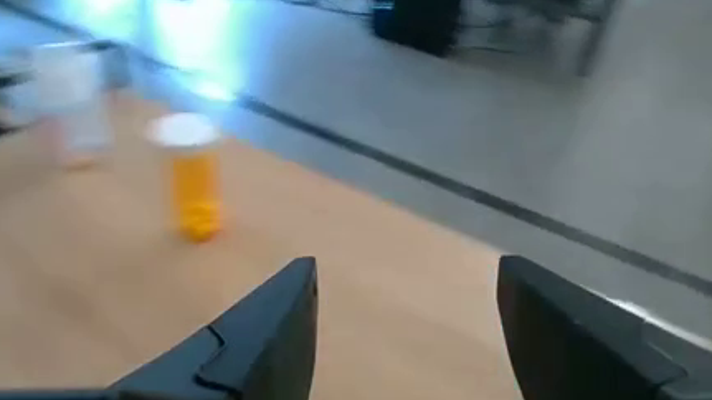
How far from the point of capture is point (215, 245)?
264 mm

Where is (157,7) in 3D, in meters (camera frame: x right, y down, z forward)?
(-1.048, -1.020, 2.816)

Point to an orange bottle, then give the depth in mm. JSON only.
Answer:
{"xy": [192, 177], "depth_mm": 246}

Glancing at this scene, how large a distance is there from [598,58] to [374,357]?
123.13 inches

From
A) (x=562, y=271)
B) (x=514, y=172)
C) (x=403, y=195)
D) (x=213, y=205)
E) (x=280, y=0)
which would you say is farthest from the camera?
(x=280, y=0)

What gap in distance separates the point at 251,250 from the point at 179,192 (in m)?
0.044

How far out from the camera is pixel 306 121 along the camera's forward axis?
7.110 feet

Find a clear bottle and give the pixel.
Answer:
[71,98]

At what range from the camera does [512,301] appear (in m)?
0.098

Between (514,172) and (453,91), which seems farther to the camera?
(453,91)

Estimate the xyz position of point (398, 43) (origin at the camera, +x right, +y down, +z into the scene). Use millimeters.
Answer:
(229, -828, 2812)

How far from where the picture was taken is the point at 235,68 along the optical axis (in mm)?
2434

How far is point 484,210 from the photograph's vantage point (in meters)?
1.859

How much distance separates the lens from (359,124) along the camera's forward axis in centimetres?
218.9

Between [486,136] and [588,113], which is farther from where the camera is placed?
[588,113]

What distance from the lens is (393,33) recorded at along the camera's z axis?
2788 mm

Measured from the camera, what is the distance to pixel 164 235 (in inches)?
10.44

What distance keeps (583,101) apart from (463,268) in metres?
2.536

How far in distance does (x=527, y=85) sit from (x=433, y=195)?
41.77 inches
